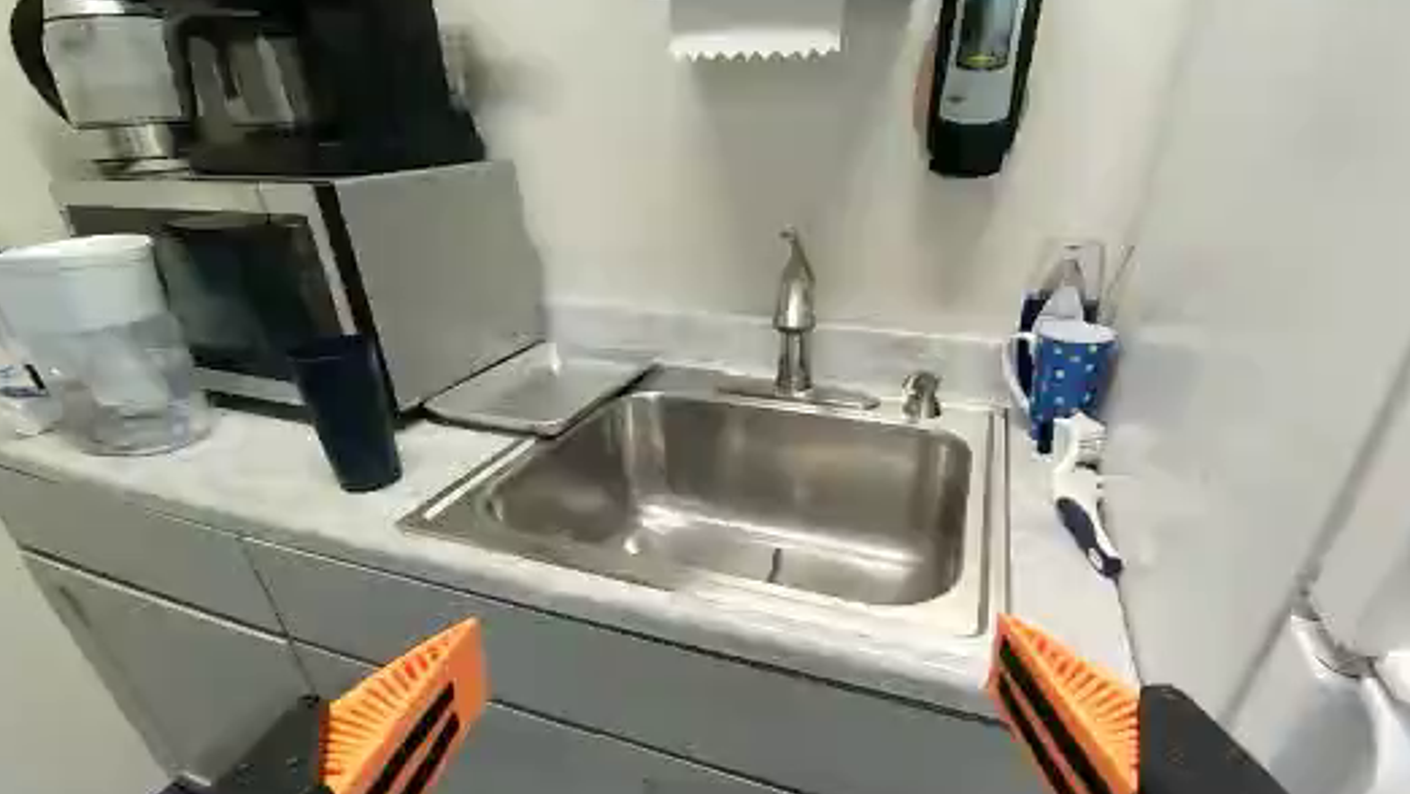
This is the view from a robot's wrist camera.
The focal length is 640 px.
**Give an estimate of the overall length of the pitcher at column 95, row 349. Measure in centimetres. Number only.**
26.0

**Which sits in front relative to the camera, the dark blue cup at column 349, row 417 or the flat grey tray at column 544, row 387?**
dark blue cup

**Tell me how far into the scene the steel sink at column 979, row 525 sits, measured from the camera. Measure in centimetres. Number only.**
67.9

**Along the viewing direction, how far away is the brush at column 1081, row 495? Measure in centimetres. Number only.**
70.2

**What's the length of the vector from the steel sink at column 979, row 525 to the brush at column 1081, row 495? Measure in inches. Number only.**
5.0

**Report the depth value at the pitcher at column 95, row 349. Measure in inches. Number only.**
29.9

